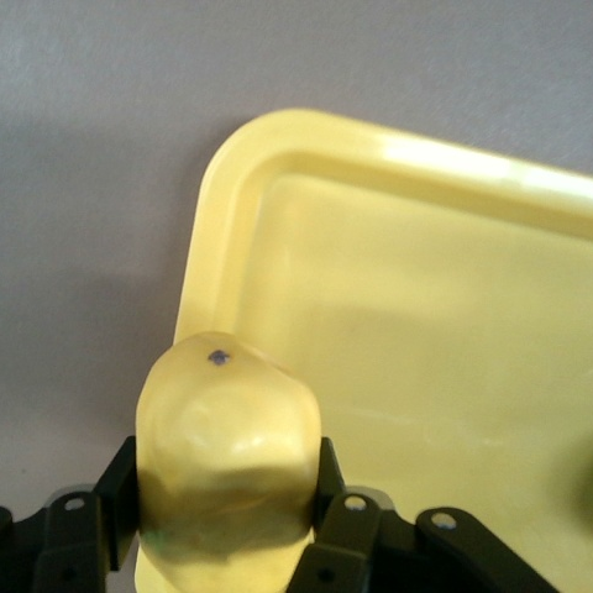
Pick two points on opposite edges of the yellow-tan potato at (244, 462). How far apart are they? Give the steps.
Physical size: about 4.9 cm
Opposite edges: (136, 462), (318, 462)
Size in pixels = 318 - 136 = 182 px
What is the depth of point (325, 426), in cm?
23.9
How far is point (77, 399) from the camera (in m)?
0.240
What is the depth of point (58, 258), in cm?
21.8
